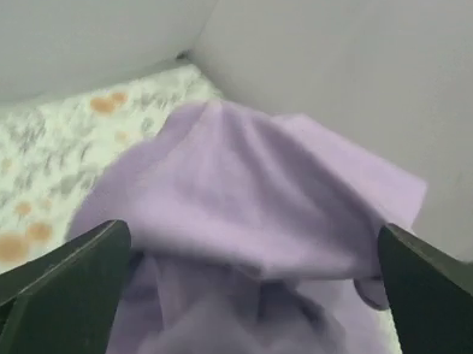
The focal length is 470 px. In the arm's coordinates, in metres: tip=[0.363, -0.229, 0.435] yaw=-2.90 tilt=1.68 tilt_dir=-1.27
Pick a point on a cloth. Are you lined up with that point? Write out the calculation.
Cloth: at (246, 331)
Spot straight below the gripper: (243, 238)
Gap right in the picture: about 0.014 m
Gap up in the picture: about -0.018 m
Picture right, in the arm's axes = (cos(yaw), sin(yaw)) = (cos(-2.90), sin(-2.90)) = (-0.971, -0.239)
Picture up, in the arm's axes = (-sin(yaw), cos(yaw)) = (0.239, -0.971)
Move = gap right * picture right + gap up * picture up = 0.014 * (-0.971, -0.239) + (-0.018) * (0.239, -0.971) = (-0.018, 0.014) m
Target = tip + move = (0.363, -0.229) + (-0.018, 0.014) = (0.345, -0.215) m
Distance to move = sqrt((-0.018)^2 + 0.014^2) = 0.023 m
Lined up (within 0.02 m)? 0.023 >= 0.02, so no
